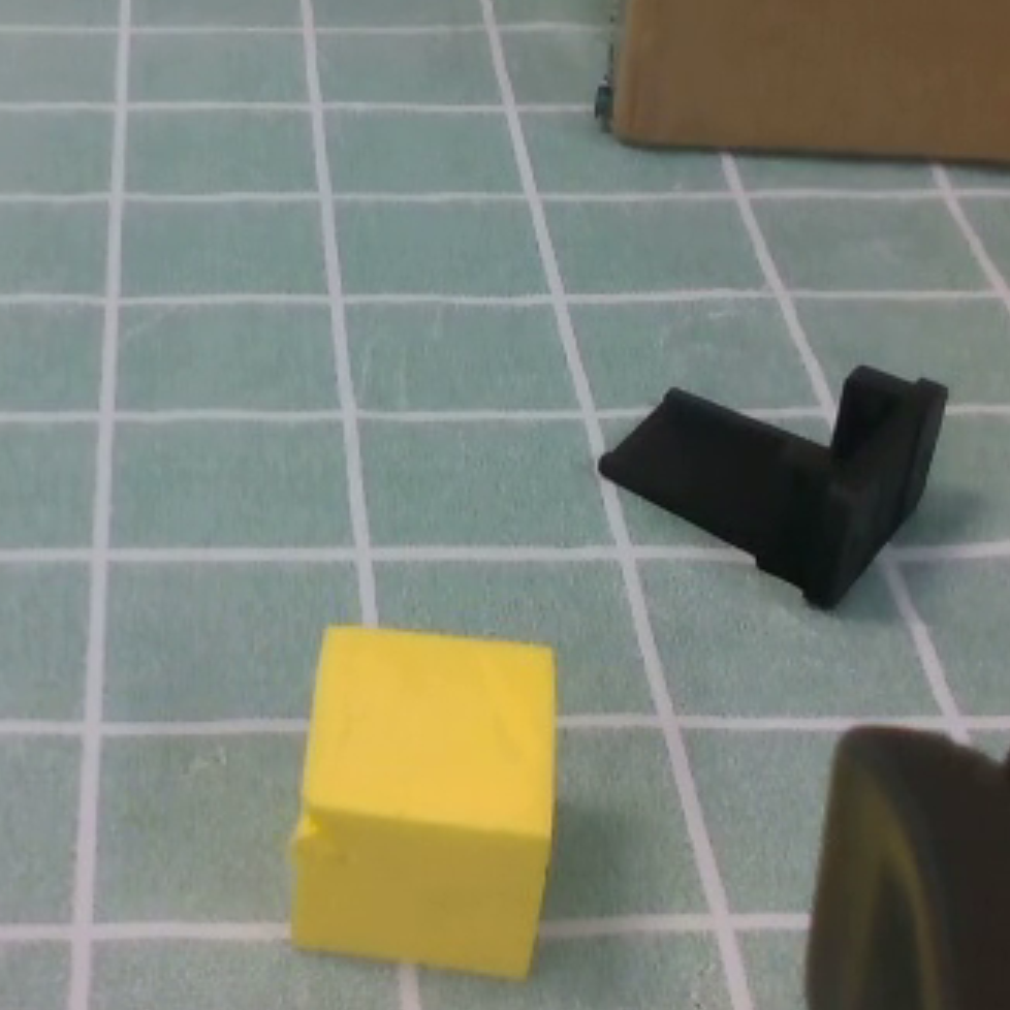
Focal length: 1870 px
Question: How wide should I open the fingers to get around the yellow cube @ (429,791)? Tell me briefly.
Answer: Close to 1.4in.

